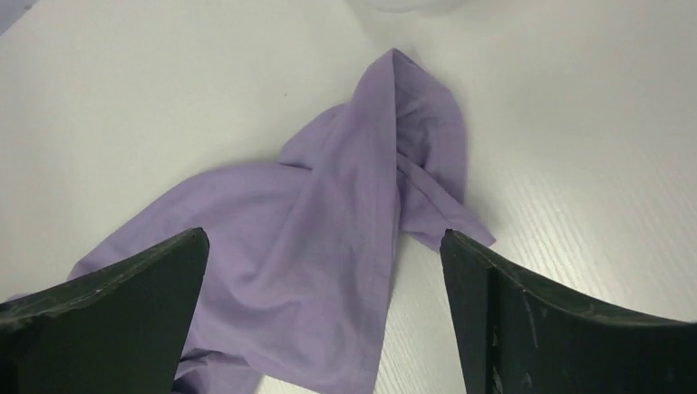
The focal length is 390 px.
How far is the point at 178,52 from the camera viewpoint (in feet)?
1.225

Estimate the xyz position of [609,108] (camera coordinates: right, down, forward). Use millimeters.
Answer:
(171, -58, 258)

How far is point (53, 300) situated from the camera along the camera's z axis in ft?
0.252

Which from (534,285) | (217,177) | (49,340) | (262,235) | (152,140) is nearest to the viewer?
(49,340)

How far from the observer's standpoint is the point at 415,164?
292 millimetres

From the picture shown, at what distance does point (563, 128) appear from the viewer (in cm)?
26.6

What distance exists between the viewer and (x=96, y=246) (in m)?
0.400

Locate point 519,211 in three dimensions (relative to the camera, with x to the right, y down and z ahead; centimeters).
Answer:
(11.9, 1.0, 27.3)

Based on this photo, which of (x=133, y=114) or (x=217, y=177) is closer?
(x=217, y=177)

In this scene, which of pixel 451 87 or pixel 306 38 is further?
pixel 306 38

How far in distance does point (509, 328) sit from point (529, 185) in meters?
0.207

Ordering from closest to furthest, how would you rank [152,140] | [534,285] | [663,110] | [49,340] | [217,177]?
1. [49,340]
2. [534,285]
3. [663,110]
4. [217,177]
5. [152,140]

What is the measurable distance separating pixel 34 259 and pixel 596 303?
1.787 ft

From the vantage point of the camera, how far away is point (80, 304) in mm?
76

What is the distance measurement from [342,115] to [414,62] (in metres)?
0.069

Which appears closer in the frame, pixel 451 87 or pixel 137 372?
pixel 137 372

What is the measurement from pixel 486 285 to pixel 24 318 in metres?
0.098

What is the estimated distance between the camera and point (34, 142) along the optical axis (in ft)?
1.437

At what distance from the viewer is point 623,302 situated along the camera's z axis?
253 mm

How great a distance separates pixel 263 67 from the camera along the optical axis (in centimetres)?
34.2

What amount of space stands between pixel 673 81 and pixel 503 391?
25.7 centimetres

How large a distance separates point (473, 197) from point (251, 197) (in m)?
0.182

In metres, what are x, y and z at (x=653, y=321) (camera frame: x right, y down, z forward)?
(0.049, 0.020, 0.064)
